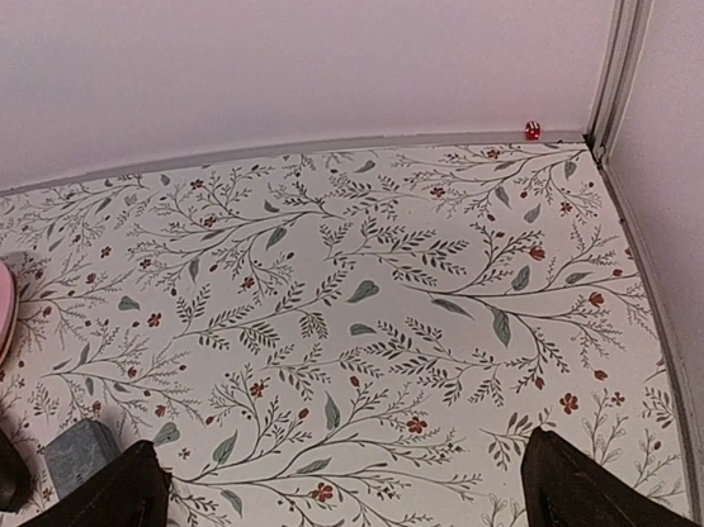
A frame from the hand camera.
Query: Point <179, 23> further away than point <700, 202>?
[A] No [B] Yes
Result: B
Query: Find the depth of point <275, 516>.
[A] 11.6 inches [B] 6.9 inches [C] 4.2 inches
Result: A
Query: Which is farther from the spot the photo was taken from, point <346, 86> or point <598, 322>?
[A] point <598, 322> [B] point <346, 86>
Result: B
